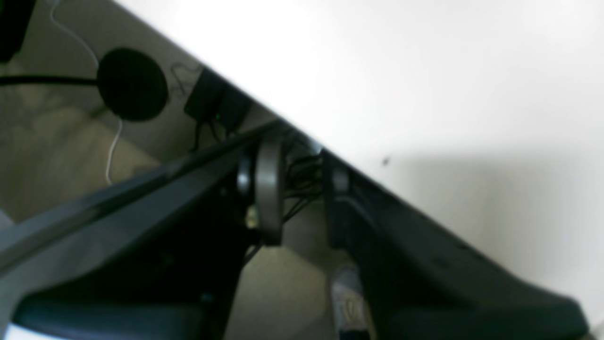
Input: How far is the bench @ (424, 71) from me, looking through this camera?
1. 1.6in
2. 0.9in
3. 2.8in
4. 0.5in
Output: 3
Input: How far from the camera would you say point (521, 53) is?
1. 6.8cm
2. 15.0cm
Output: 1
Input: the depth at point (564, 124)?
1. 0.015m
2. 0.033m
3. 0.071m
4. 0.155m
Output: 3
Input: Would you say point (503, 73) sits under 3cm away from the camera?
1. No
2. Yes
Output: 1
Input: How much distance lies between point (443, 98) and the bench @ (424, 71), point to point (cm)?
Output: 0.9cm
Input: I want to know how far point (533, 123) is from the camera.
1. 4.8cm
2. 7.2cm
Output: 2
